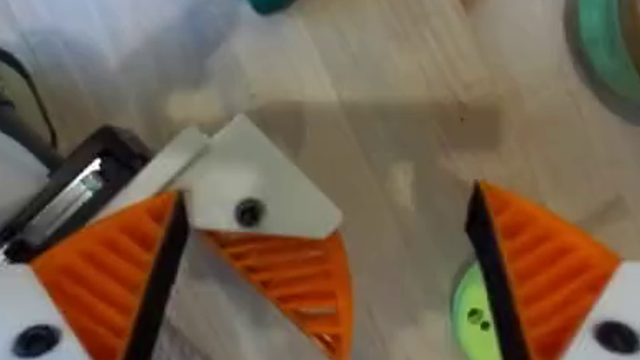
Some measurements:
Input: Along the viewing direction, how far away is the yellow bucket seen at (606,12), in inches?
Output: 11.9 in.
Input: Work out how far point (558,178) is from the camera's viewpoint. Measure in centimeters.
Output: Its depth is about 37.8 cm.
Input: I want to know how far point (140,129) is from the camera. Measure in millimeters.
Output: Its depth is about 369 mm.
